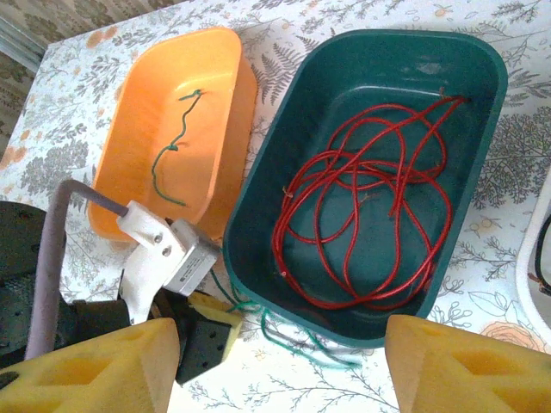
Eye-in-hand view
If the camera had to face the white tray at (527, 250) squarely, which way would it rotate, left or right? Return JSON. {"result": "right"}
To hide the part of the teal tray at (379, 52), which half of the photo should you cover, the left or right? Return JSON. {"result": "right"}
